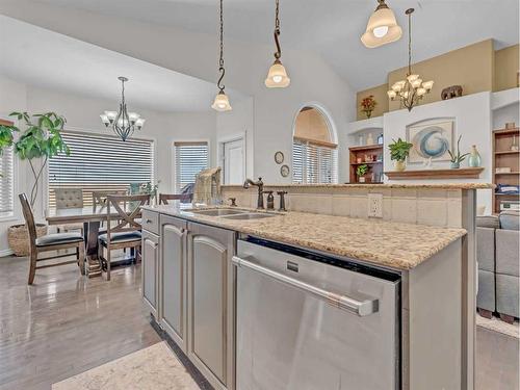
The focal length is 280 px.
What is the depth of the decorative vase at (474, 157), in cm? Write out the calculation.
Opposite edges: (473, 144), (475, 167)
Real size ≈ 38.4 cm
Size in pixels = √((475 − 473)² + (167 − 144)²) = 23 px
Depth = focal length × real size / size in pixels = 280 × 38.4 / 23 = 467.5 cm
